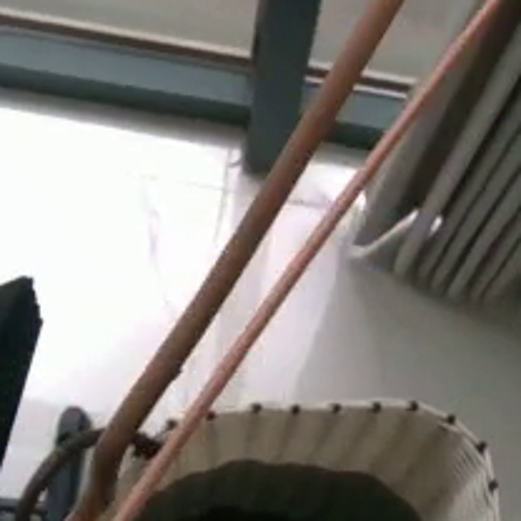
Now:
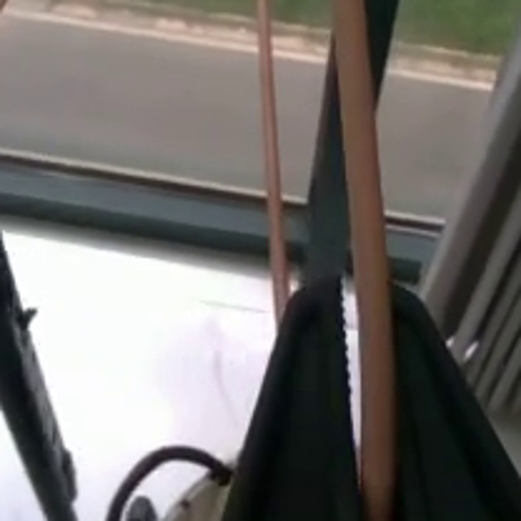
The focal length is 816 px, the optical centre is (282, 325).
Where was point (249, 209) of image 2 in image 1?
[186, 64]
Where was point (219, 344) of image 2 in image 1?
[155, 224]
